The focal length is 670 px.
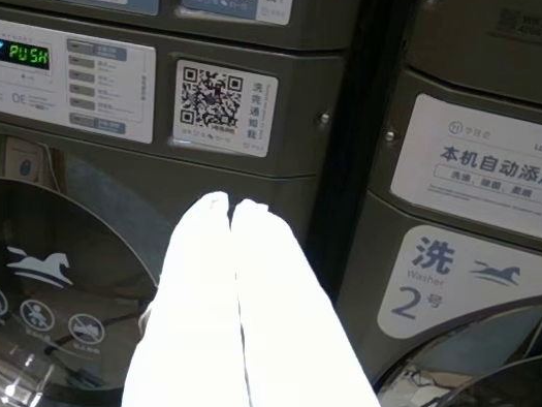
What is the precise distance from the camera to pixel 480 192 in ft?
2.15

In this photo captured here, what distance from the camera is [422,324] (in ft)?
2.45

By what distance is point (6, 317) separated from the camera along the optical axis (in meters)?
0.95

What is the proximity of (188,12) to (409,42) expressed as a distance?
0.653 ft

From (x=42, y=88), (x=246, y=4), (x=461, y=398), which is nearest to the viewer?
(x=246, y=4)

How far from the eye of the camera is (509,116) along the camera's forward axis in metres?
0.61

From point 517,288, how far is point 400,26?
0.28m

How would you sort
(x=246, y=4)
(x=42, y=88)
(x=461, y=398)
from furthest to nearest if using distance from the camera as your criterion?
1. (x=461, y=398)
2. (x=42, y=88)
3. (x=246, y=4)

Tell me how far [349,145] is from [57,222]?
36.8cm

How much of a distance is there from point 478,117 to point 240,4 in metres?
0.23

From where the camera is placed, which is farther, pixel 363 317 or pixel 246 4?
pixel 363 317

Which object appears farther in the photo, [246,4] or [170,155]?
[170,155]

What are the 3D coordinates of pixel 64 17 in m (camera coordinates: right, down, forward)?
(-0.204, -0.183, 0.657)

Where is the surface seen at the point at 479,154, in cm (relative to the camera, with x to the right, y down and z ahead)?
(17.9, -4.2, 63.6)

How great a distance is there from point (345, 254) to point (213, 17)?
0.30 metres

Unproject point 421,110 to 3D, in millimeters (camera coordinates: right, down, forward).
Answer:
(130, -82, 639)

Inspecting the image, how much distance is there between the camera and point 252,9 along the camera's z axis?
2.047 ft

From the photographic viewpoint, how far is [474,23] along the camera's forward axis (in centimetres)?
58.4

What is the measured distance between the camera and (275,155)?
0.70m

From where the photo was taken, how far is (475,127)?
625mm

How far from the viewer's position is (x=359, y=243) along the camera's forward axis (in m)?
0.74

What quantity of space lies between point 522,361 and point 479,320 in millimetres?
71

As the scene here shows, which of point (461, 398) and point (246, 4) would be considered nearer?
point (246, 4)
